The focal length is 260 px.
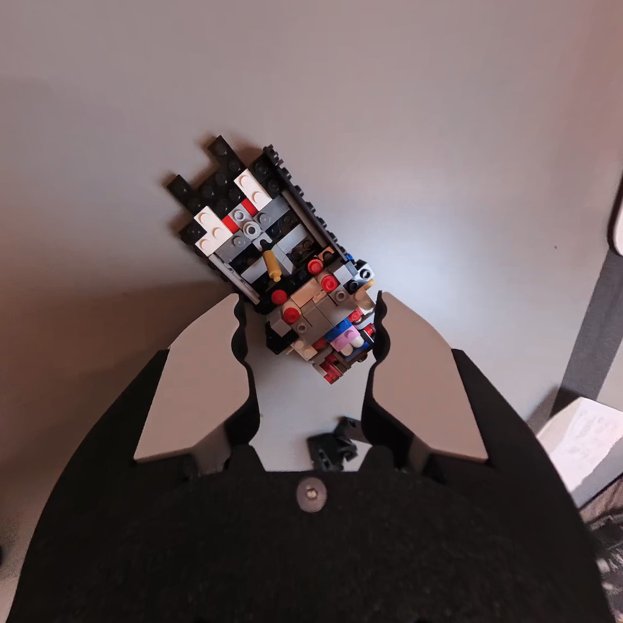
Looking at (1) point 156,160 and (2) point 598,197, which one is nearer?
(1) point 156,160

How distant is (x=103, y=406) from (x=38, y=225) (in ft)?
0.333

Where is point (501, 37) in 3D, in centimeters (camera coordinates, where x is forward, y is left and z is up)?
(12.1, -8.8, 12.7)

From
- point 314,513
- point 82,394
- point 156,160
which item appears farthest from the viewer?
point 82,394

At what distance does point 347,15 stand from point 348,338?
0.141m

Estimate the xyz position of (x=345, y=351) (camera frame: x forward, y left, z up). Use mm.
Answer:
(145, -19, -22)

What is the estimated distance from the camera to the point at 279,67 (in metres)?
0.111

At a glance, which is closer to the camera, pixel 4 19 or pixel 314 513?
pixel 314 513

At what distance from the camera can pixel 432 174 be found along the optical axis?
0.139 meters

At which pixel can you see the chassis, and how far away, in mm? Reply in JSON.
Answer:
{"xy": [256, 229], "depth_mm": 120}

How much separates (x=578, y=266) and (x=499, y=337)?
0.223 ft

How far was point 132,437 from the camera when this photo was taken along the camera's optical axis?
0.063 meters

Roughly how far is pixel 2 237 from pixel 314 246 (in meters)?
0.139

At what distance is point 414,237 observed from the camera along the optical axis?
15.0 cm

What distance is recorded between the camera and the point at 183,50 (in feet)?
0.339

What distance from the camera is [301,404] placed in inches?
7.09

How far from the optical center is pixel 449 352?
0.089 meters

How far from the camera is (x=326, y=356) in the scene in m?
0.146
